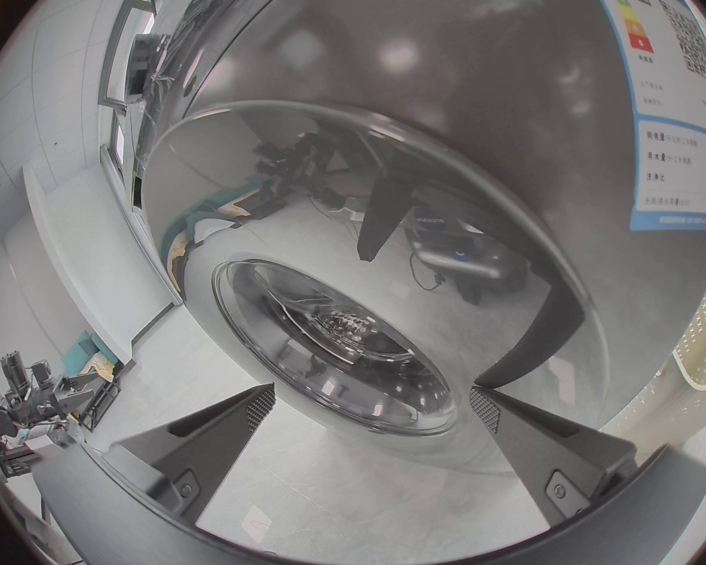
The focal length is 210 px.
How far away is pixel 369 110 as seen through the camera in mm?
53

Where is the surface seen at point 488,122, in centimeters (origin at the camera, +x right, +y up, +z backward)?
(3.4, 4.2, -4.0)

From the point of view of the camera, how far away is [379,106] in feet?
0.170

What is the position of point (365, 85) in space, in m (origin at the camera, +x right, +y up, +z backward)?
(0.003, 0.059, -0.050)

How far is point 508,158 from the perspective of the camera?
0.142ft

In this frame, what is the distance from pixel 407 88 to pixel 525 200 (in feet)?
0.152

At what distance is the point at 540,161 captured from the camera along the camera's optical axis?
0.039m

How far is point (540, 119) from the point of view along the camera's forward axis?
0.112ft

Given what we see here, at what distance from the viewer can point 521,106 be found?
35 millimetres

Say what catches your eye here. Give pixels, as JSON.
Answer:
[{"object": "label", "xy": [684, 128]}]

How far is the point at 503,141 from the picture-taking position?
0.136ft

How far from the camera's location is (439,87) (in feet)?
0.135

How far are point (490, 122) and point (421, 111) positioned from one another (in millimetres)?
19
